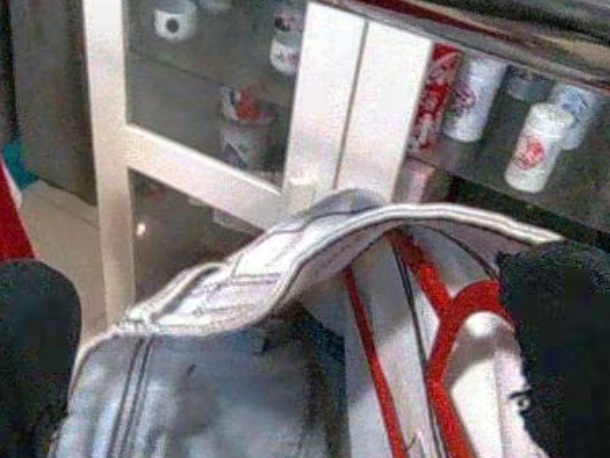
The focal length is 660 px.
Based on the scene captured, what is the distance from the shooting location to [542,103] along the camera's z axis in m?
0.727

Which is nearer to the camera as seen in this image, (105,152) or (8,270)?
(8,270)

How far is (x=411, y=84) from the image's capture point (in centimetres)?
62.8

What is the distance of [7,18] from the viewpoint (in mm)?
1121

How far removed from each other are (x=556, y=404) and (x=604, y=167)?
2.211 ft

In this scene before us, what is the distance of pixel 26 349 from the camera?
7.8 cm

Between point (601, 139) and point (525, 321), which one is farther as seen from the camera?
point (601, 139)

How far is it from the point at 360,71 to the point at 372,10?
0.551 m

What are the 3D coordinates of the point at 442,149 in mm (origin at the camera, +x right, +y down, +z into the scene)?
(144, -84, 716)

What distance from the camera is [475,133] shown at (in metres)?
0.712

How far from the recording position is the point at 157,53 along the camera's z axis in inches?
31.76

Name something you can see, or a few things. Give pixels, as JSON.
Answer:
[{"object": "red hanger", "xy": [447, 342]}]

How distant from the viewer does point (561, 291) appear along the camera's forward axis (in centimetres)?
9.1

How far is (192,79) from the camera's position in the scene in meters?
0.886

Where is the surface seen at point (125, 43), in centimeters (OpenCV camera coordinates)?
(-21.4, -22.0, 76.9)

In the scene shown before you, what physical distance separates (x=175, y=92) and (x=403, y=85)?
0.365m

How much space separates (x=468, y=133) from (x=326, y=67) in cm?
17.0

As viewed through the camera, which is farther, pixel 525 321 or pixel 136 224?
pixel 136 224
